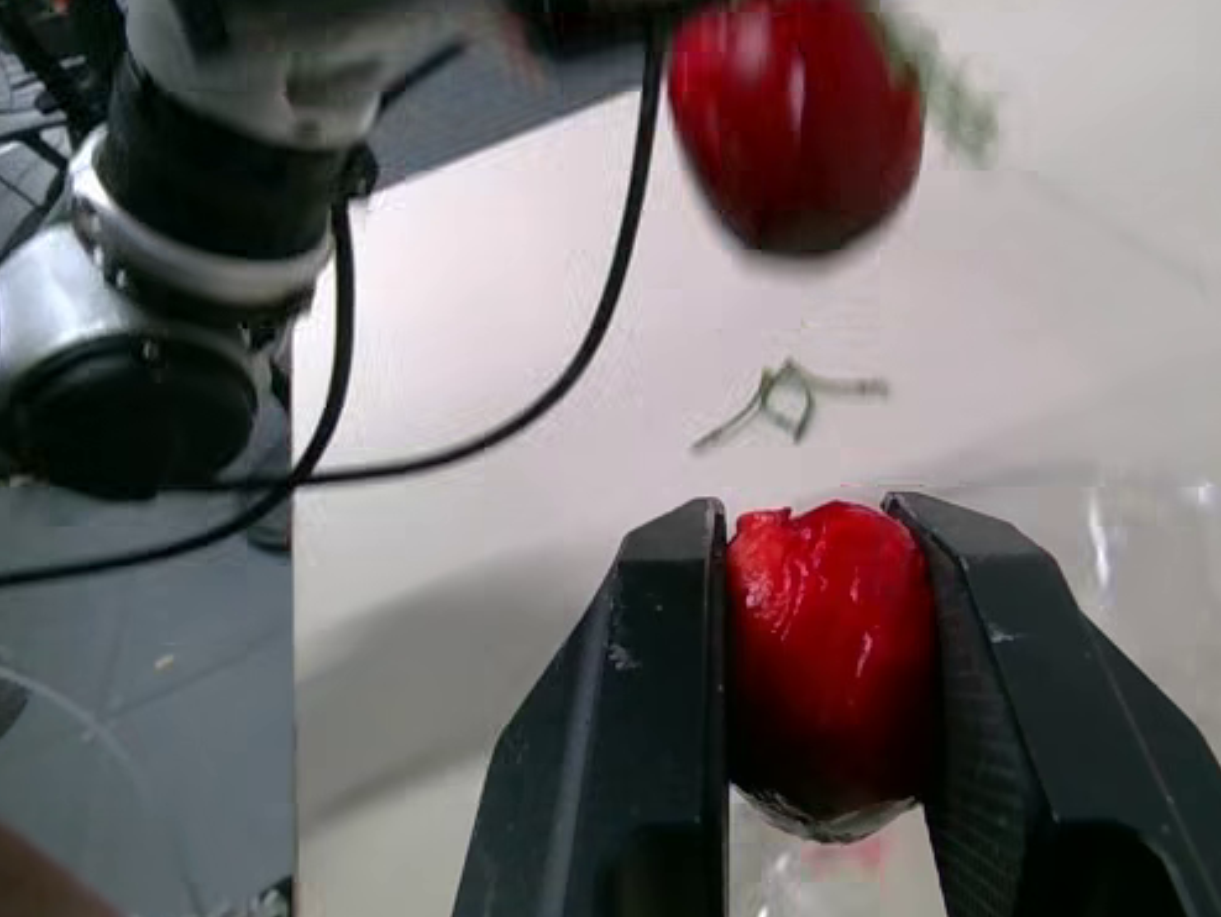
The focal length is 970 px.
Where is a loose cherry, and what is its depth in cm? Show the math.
Pixel: (826, 648)
Edge pixels: (831, 502), (831, 841)
Apparent size = 841 - 502 = 339 px
Real size ~ 2.8 cm
Distance = focal length * real size / apparent size = 970 * 2.8 / 339 = 8.0 cm
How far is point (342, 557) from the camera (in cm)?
39.0
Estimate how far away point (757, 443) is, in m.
0.380
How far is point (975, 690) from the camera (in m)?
0.070
